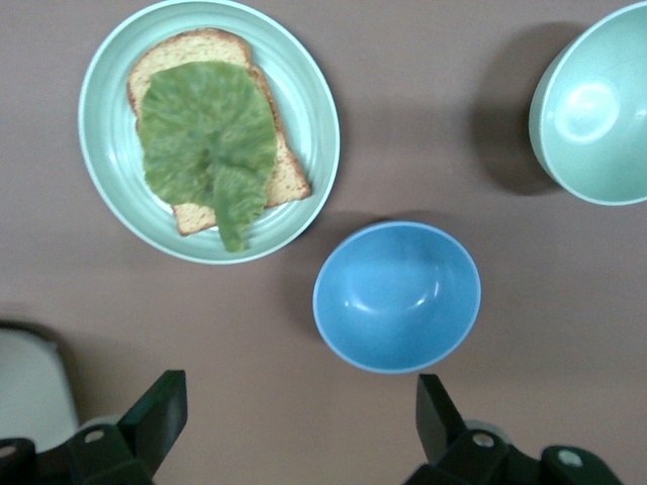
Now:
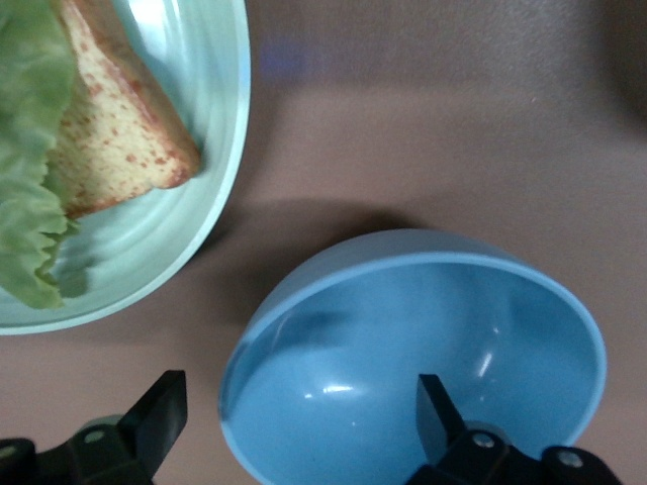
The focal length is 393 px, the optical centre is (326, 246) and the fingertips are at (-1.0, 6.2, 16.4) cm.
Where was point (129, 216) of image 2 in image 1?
[273, 215]
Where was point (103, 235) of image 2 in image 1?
[259, 224]
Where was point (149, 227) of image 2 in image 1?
[281, 220]
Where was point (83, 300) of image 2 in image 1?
[247, 251]
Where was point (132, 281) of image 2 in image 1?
[272, 243]
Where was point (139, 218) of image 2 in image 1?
[277, 216]
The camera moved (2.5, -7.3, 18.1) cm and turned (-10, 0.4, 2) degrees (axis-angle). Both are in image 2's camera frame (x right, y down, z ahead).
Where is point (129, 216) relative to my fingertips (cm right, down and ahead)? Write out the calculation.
In image 1: (273, 215)
Lens distortion: small
Without the rotation = (273, 215) rotated by (10, -0.4, -2) degrees = (266, 146)
Disparity in x = 266 − 129 = 137 px
Pixels from centre = 266 − 326 = -60 px
Depth = (focal length × move right − pixels from centre × move ahead) / disparity = (393 × 2.5 − (-60) × 18.1) / 137 = (982.5 − (-1086)) / 137 = 2068.5 / 137 = 15.1 cm
Right of the camera = (x − centre x) × depth / focal length = (129 − 326) × 15.1 / 393 = -7.6 cm
Down from the camera = (y − centre y) × depth / focal length = (216 − 246) × 15.1 / 393 = -1.2 cm
From the fingertips = (right, down, depth) − fingertips = (-7.6, -1.2, 15.1) − (-1.0, 6.2, 16.4) = (-6.6, -7.4, -1.3) cm
Would the fingertips close on that exact spot? no
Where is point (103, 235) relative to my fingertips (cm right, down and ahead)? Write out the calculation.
In image 1: (259, 224)
Lens distortion: small
Without the rotation = (259, 224) rotated by (10, -0.4, -2) degrees = (252, 156)
Disparity in x = 252 − 103 = 149 px
Pixels from centre = 252 − 326 = -74 px
Depth = (focal length × move right − pixels from centre × move ahead) / disparity = (393 × 2.5 − (-74) × 18.1) / 149 = (982.5 − (-1339.4)) / 149 = 2321.9 / 149 = 15.6 cm
Right of the camera = (x − centre x) × depth / focal length = (103 − 326) × 15.6 / 393 = -8.9 cm
Down from the camera = (y − centre y) × depth / focal length = (235 − 246) × 15.6 / 393 = -0.4 cm
From the fingertips = (right, down, depth) − fingertips = (-8.9, -0.4, 15.6) − (-1.0, 6.2, 16.4) = (-7.9, -6.6, -0.8) cm
Would the fingertips close on that exact spot? no
